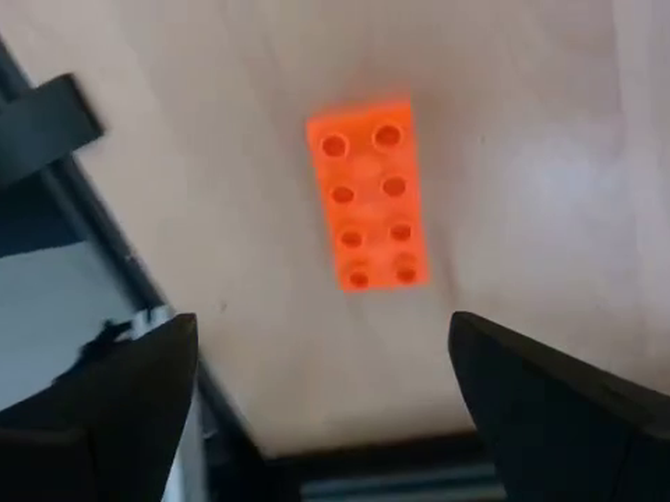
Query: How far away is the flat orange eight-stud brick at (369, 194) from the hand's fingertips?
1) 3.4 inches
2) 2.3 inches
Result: 2
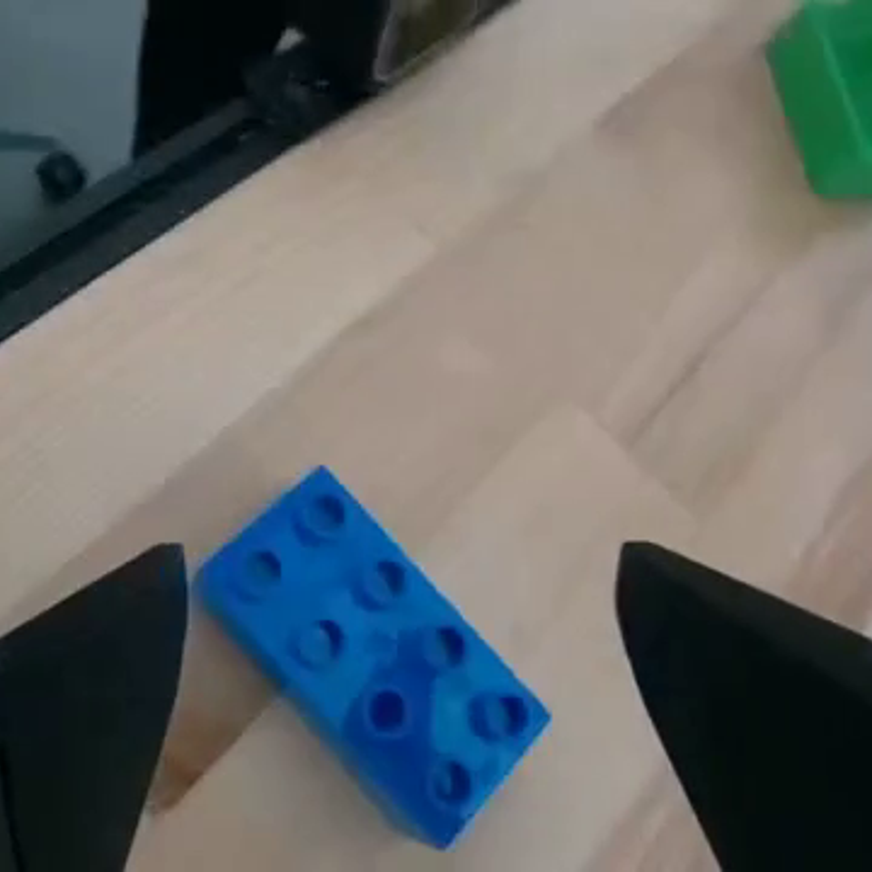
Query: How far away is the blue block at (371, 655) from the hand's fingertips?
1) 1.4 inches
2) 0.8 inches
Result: 1
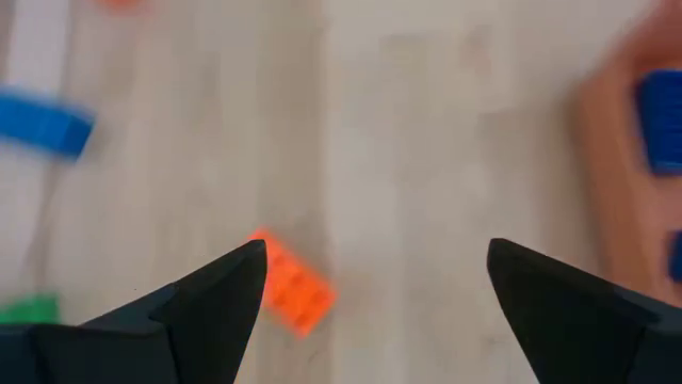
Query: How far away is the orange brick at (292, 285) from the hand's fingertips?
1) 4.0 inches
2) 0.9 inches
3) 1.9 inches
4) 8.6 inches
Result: 1
